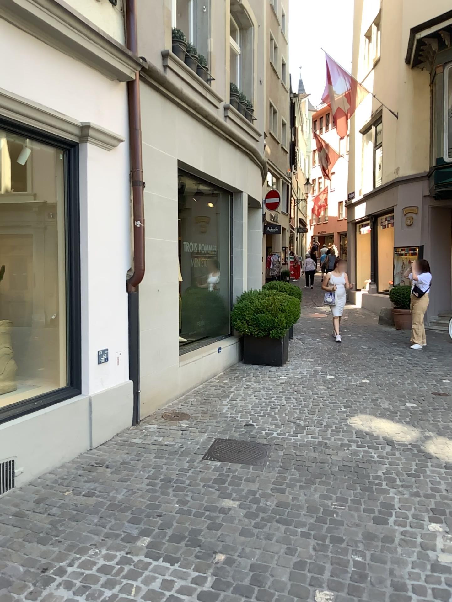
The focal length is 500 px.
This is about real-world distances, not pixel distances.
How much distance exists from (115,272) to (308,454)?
2292 millimetres

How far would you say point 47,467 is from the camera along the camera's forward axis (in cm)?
366

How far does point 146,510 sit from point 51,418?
1.07 meters

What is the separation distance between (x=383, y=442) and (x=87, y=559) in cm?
277

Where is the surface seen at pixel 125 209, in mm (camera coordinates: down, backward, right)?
(-835, -4645, -947)

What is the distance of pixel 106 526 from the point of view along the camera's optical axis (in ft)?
9.63

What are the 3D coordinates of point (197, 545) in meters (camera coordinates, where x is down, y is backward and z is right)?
(1.36, -2.77, -0.16)

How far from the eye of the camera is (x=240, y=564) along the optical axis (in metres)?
2.61

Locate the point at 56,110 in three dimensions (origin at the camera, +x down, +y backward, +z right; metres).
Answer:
(-1.37, -3.62, -1.23)

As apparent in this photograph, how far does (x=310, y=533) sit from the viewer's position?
2916 mm

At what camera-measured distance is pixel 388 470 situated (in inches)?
151

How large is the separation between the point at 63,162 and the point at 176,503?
2.78 meters

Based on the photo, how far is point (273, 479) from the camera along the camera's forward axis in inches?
142

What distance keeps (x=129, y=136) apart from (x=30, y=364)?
230 centimetres

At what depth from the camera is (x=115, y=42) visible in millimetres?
4137

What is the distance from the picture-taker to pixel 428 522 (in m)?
3.07

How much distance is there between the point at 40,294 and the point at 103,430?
1375 mm

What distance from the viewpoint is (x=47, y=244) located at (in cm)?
459
